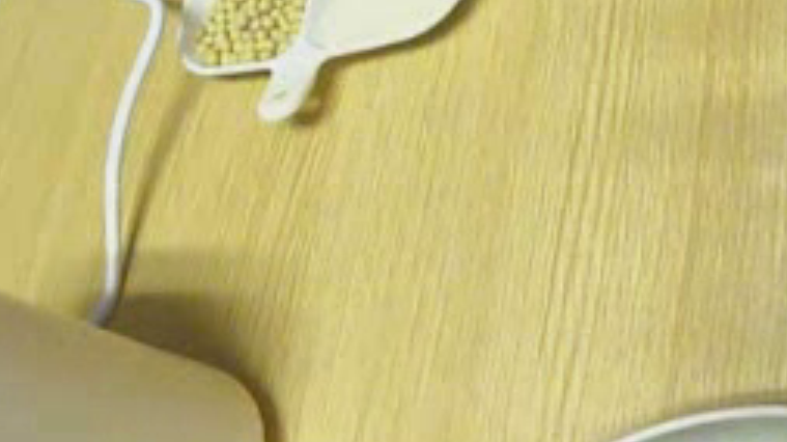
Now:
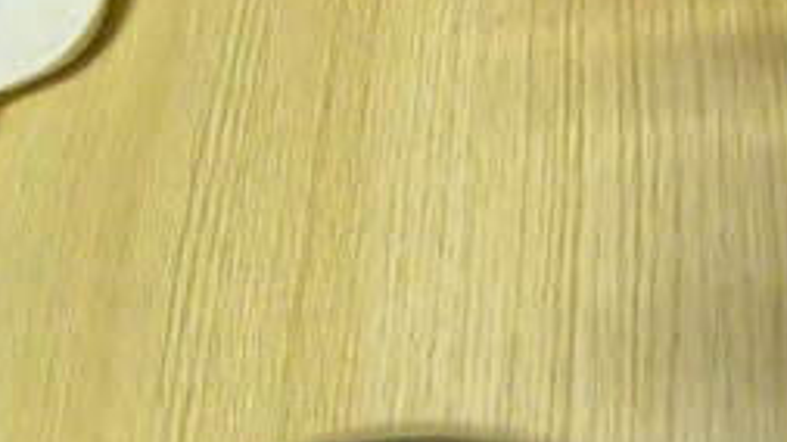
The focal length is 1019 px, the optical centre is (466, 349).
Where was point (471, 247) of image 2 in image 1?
out of view
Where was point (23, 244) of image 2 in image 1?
[377, 200]
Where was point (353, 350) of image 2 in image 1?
[741, 322]
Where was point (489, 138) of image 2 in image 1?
out of view
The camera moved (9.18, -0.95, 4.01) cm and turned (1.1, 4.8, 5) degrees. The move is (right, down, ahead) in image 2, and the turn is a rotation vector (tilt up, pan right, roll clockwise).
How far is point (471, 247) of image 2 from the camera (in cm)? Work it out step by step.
Match in image 1: out of view, so can't triangulate
Depth ~ 27.6 cm
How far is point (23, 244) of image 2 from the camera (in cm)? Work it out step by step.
Match in image 1: (377, 200)
Lens distortion: too large to triangulate
Depth ~ 34.6 cm
